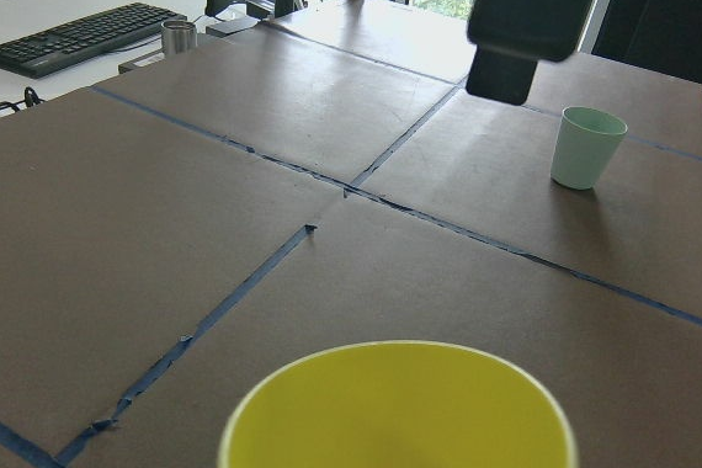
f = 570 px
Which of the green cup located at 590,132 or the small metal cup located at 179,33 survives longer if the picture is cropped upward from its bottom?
the small metal cup
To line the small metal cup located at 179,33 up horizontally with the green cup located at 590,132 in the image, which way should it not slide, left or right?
left
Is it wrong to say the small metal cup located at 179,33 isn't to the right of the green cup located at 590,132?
no
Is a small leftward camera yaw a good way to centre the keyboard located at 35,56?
yes
